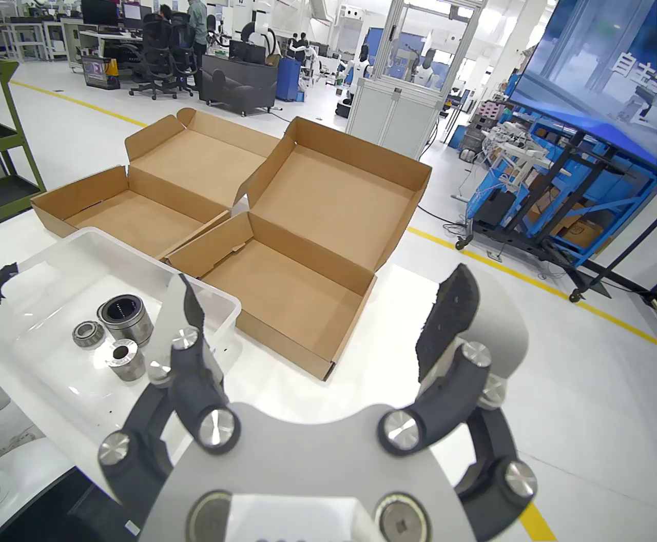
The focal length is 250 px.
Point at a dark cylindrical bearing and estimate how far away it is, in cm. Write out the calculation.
Location: (124, 315)
Endpoints: (110, 333), (144, 308)
Size in the image = √((144 - 110)² + (333 - 308)²) = 42 px
Real size ≈ 5.4 cm
Distance = focal length × real size / size in the image = 250 × 5.4 / 42 = 32.1 cm
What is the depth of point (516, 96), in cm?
160.7
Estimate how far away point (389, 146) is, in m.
2.636
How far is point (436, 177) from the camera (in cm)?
294.1
